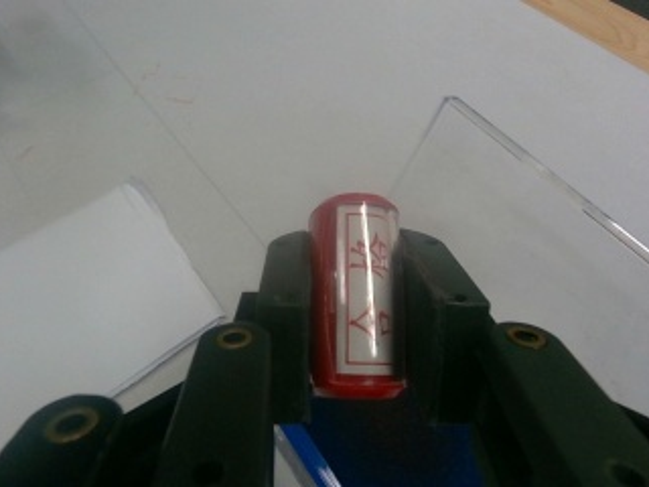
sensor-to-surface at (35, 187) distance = 10.0 inches
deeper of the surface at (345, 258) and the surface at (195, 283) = the surface at (195, 283)
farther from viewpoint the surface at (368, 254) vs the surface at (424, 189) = the surface at (424, 189)
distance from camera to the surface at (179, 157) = 10.6 inches
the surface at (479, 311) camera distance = 2.9 inches
